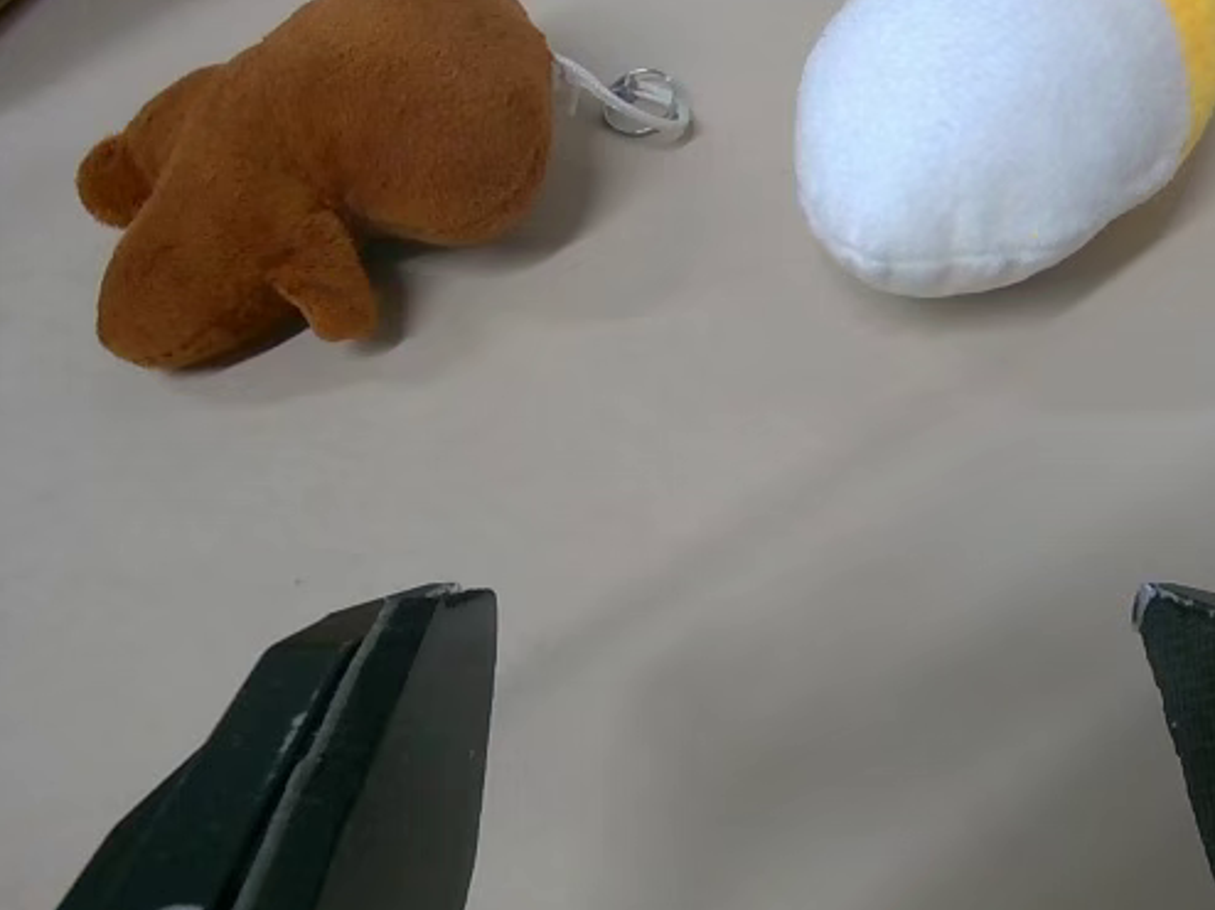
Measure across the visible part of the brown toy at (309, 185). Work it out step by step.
True size ≈ 10.7 cm
Edge pixels: (96, 326), (542, 33)
Apparent size = sqrt((542 - 96)^2 + (326 - 33)^2) = 534 px
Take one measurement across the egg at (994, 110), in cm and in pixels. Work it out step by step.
True size ≈ 6.8 cm
Edge pixels: (795, 110), (1213, 110)
Apparent size = 1213 - 795 = 418 px
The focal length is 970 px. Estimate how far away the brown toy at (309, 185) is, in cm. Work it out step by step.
Distance from the camera = focal length * true size / apparent size = 970 * 10.7 / 534 = 19.4 cm
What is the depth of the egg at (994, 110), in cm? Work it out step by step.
Distance from the camera = focal length * true size / apparent size = 970 * 6.8 / 418 = 15.8 cm
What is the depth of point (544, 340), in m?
0.193
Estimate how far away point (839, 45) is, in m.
0.164
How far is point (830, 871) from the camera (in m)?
0.126
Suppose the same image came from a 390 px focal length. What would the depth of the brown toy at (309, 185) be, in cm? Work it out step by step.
Distance from the camera = focal length * true size / apparent size = 390 * 10.7 / 534 = 7.8 cm
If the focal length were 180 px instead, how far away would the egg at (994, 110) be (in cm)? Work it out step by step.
Distance from the camera = focal length * true size / apparent size = 180 * 6.8 / 418 = 2.9 cm
